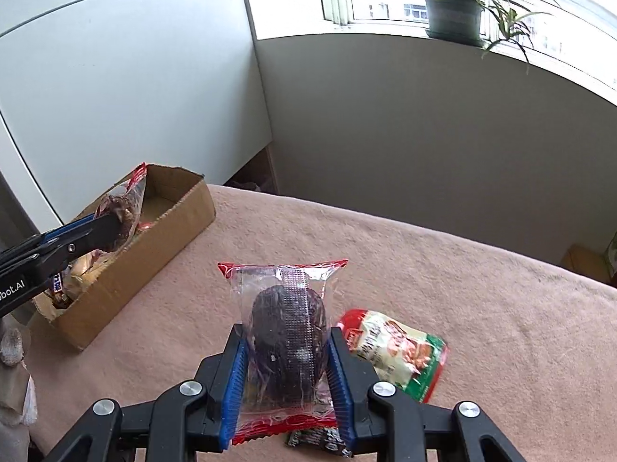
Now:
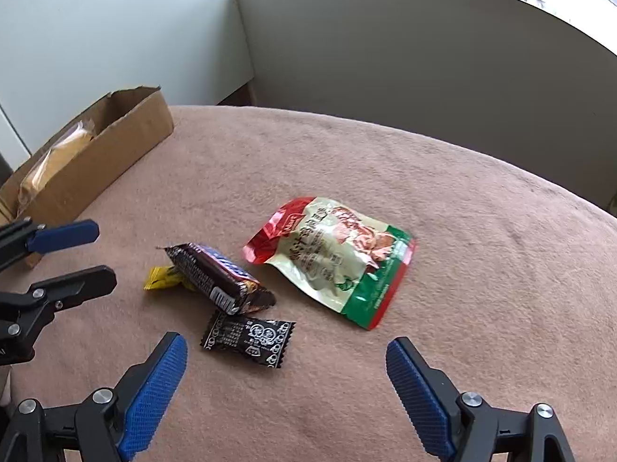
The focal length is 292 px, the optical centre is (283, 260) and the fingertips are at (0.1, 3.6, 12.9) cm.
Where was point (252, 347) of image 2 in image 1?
[331, 443]
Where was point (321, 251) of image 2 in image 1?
[378, 364]
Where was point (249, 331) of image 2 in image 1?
[327, 432]
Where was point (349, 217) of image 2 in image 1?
[397, 331]
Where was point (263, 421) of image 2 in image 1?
out of view
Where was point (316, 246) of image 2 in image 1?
[374, 361]
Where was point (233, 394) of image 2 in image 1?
out of view
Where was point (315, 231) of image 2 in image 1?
[373, 347]
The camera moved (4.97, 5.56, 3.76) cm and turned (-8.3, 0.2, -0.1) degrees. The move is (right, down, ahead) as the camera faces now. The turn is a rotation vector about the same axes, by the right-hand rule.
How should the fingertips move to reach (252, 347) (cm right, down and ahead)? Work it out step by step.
Match in image 1: (331, 443)
Lens distortion: too large to triangulate
Depth by eye: about 15.2 cm
Right of the camera: about -1.7 cm
Down from the camera: about 4.7 cm
Offset = (right, down, depth) - fingertips = (-1.7, 4.7, 15.2) - (0.1, 3.6, 12.9) = (-1.8, 1.1, 2.3) cm
Between the fingers? no
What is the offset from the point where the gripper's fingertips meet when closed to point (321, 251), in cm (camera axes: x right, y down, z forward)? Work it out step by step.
Match in image 1: (378, 364)
Lens distortion: too large to triangulate
Depth by eye: about 17.8 cm
Right of the camera = (x - centre x) * depth / focal length = (321 - 283) * 17.8 / 292 = 2.3 cm
Down from the camera = (y - centre y) * depth / focal length = (251 - 260) * 17.8 / 292 = -0.5 cm
Offset = (right, down, depth) - fingertips = (2.3, -0.5, 17.8) - (0.1, 3.6, 12.9) = (2.2, -4.1, 4.9) cm
Between the fingers? no
